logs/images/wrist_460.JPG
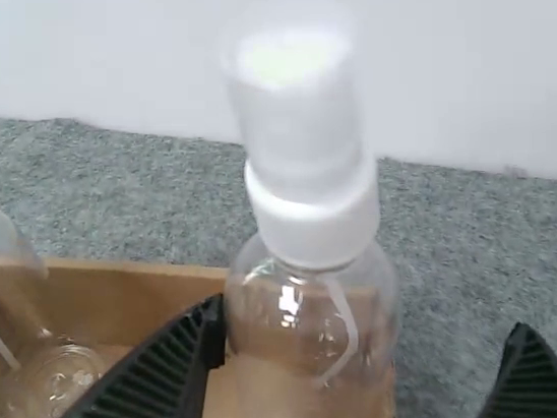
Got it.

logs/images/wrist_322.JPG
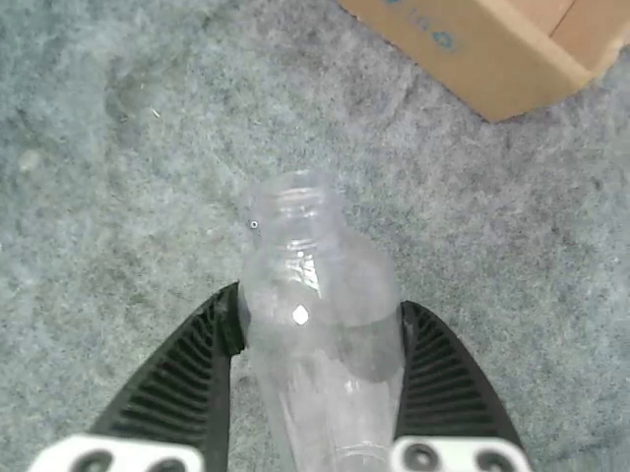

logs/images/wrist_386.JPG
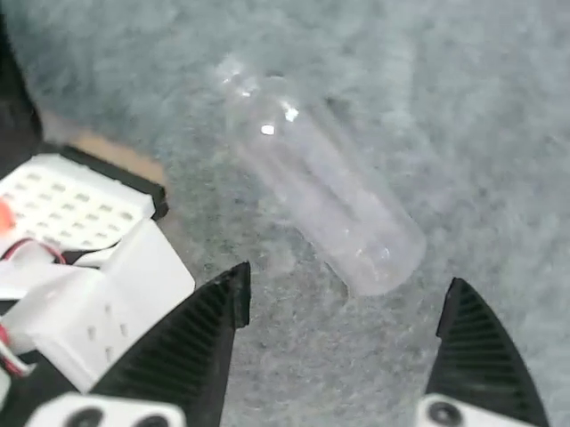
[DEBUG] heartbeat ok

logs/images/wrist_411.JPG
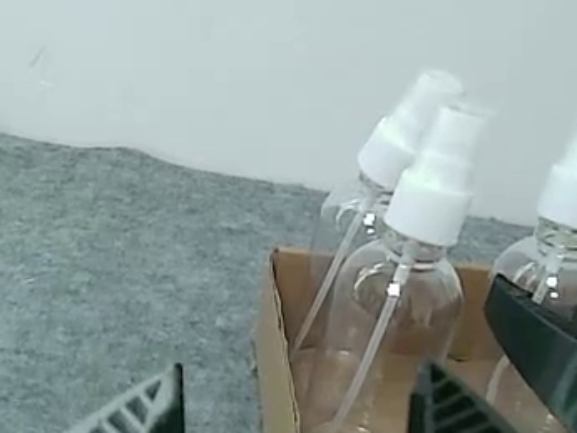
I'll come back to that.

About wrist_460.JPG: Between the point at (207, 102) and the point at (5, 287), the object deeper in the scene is the point at (207, 102).
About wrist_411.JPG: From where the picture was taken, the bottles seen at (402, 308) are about 23.9cm away.
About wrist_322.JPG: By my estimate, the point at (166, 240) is 16.8cm from the camera.
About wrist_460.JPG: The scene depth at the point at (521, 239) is 23.2cm.
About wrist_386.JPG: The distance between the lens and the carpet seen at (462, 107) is 18.1cm.
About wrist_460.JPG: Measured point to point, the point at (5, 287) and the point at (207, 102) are 17.3cm apart.
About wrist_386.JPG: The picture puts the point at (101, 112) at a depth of 18.9cm.
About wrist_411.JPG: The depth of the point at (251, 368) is 32.8cm.
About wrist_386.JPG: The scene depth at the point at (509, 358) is 8.9cm.
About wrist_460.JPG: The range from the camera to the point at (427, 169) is 27.9cm.
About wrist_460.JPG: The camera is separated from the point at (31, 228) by 26.4cm.
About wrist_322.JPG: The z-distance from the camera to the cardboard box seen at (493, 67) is 14.5cm.
